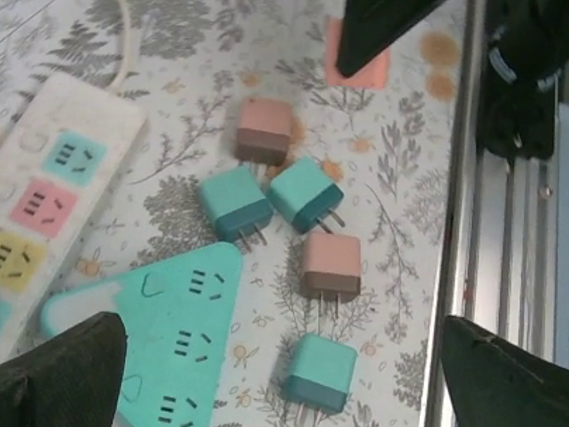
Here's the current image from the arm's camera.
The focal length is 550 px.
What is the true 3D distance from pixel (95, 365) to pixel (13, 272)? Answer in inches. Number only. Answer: 10.2
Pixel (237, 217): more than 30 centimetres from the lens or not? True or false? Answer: true
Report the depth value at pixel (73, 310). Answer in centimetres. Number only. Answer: 33.0
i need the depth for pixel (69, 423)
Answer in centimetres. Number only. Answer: 10.9
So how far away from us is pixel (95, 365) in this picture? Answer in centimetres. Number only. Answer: 12.4
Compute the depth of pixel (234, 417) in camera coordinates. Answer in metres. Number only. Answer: 0.368
